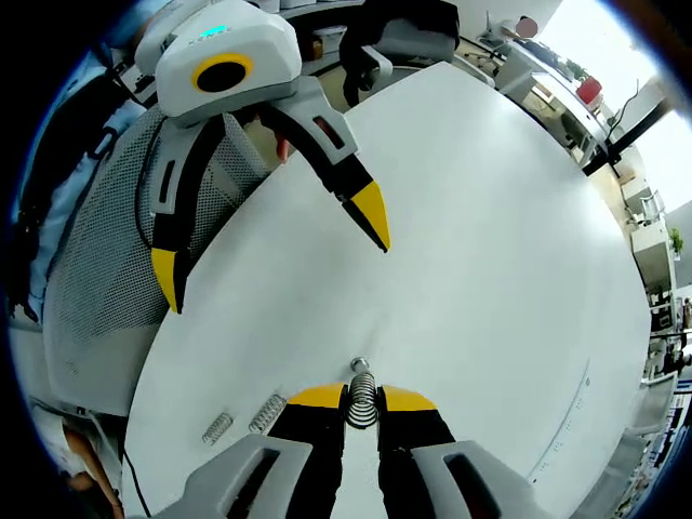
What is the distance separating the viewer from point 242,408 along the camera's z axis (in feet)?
0.615

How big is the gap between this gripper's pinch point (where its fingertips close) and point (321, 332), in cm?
9.3

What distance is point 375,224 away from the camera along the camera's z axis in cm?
14.4

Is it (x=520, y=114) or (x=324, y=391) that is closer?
(x=324, y=391)

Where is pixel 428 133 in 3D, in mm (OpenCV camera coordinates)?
(103, -205, 271)

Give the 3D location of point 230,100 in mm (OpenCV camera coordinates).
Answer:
(-65, -91, 78)

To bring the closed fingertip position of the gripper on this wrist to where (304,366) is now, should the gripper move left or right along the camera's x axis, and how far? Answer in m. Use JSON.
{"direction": "left", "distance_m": 0.054}

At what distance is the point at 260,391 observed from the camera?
193 mm

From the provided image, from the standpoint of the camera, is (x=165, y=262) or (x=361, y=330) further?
(x=361, y=330)

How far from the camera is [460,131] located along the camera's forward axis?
0.918 feet

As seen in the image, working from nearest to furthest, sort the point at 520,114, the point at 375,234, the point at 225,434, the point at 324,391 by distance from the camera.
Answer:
the point at 324,391 < the point at 375,234 < the point at 225,434 < the point at 520,114

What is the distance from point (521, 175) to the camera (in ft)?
0.904

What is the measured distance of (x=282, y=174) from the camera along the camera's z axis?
23.9 cm

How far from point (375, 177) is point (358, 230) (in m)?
0.071

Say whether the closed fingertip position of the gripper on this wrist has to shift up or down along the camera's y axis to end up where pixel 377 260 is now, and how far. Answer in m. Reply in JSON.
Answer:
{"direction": "up", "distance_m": 0.078}

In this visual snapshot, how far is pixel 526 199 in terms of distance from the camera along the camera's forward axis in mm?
266

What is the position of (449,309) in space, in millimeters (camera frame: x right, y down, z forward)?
(96, 35, 224)

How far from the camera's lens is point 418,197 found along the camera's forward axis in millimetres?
246

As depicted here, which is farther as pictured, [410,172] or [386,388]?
[410,172]

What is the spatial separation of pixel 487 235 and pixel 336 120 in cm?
22.0

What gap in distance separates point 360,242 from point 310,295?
2.85 inches

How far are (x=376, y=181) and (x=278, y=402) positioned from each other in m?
0.258

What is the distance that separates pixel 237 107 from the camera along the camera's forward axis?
8.9 centimetres

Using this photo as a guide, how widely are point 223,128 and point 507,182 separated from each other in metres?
0.355

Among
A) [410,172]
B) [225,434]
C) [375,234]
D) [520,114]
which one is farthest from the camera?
[520,114]

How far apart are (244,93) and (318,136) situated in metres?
0.052

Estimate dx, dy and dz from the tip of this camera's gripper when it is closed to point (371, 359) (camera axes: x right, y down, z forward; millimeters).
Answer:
(10, 18, 83)
